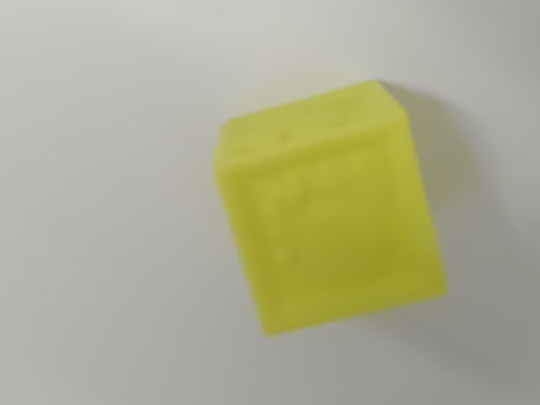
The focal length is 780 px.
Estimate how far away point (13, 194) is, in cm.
26.7
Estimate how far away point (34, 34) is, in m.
0.25
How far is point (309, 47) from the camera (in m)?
0.25
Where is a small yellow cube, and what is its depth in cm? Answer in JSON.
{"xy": [318, 174], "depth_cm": 21.3}
